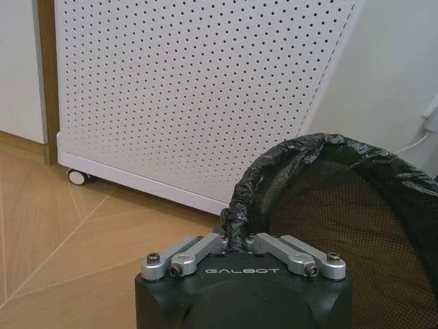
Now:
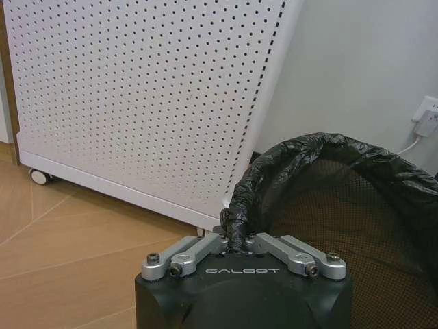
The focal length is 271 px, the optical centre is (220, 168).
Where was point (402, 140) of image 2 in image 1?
[412, 135]
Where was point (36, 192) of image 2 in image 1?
[76, 193]
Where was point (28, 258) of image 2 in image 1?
[88, 259]
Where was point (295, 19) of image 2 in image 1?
[353, 29]
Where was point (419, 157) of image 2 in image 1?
[427, 150]
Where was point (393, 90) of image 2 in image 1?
[406, 88]
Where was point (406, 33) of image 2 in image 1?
[423, 33]
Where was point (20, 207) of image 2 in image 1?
[65, 208]
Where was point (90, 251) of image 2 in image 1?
[144, 250]
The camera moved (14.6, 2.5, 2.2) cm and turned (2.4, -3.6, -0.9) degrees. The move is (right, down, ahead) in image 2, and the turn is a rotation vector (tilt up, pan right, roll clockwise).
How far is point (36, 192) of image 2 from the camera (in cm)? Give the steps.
In image 1: (76, 193)
Lens distortion: small
Without the rotation = (76, 193) rotated by (-2.4, 3.6, 0.9) degrees = (96, 201)
Parallax in x = 96 - 36 = 60 px
Pixels from centre = 96 - 220 = -124 px
Depth = (focal length * move right - pixels from centre * move ahead) / parallax = (271 * 14.6 - (-124) * 2.2) / 60 = (3956.6 - (-272.8)) / 60 = 4229.4 / 60 = 70.5 cm
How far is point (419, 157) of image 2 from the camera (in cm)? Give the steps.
In image 1: (427, 150)
Lens distortion: small
Without the rotation = (427, 150) rotated by (-2.4, 3.6, 0.9) degrees = (455, 164)
Parallax in x = 455 - 419 = 36 px
Pixels from centre = 455 - 220 = 235 px
Depth = (focal length * move right - pixels from centre * move ahead) / parallax = (271 * 14.6 - 235 * 2.2) / 36 = (3956.6 - 517) / 36 = 3439.6 / 36 = 95.5 cm
